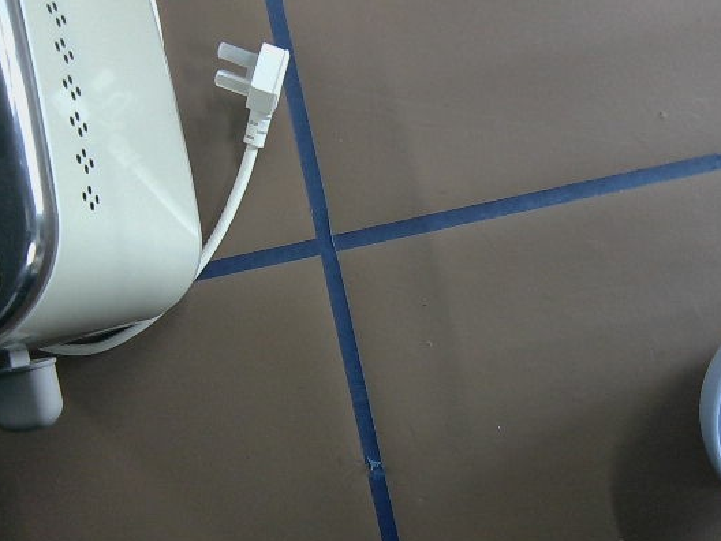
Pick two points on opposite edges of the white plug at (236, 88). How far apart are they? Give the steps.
True size ≈ 3.7 cm
Opposite edges: (214, 82), (278, 99)
Size in the image = sqrt((278 - 214)^2 + (99 - 82)^2) = 66 px
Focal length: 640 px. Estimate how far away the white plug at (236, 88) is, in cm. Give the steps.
Distance from the camera = focal length * true size / size in the image = 640 * 3.7 / 66 = 35.9 cm
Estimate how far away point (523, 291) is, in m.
0.37
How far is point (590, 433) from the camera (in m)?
0.38
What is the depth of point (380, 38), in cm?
37.0
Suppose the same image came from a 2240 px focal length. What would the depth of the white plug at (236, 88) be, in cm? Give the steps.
Distance from the camera = focal length * true size / size in the image = 2240 * 3.7 / 66 = 125.6 cm
